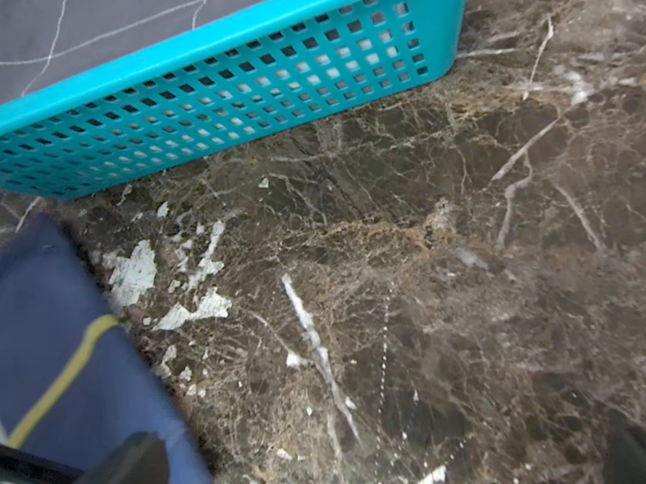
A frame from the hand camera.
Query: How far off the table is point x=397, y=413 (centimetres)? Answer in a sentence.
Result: Its height is 0.0 centimeters.
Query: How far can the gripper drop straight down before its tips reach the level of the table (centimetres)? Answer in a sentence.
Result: The drop is 11.5 centimeters.
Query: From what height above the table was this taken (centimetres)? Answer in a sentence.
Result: It's 21.8 centimeters up.
